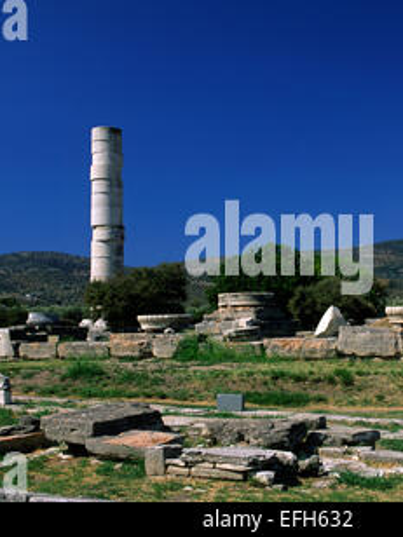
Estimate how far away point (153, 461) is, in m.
7.652
